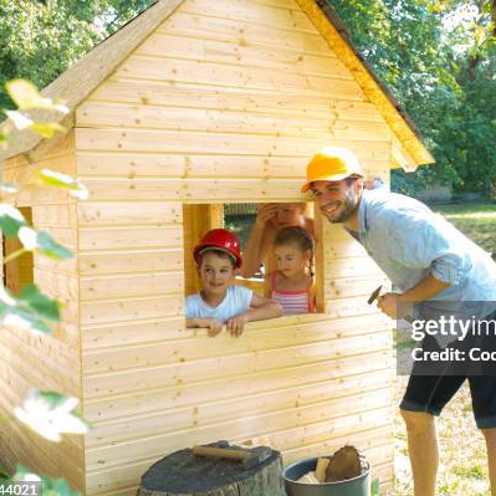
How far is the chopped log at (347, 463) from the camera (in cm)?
458.6
